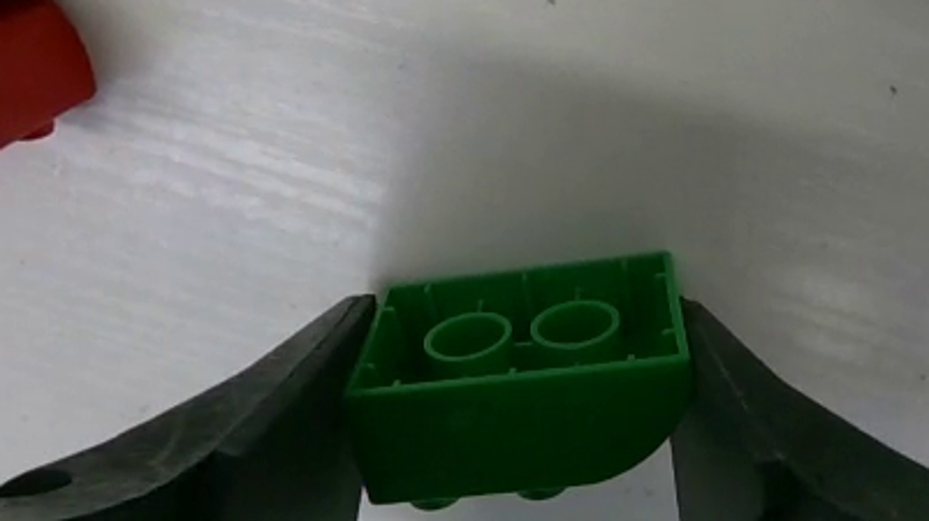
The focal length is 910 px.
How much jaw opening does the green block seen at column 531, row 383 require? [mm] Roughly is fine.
roughly 45 millimetres
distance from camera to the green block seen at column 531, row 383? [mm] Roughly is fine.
119 millimetres or so.
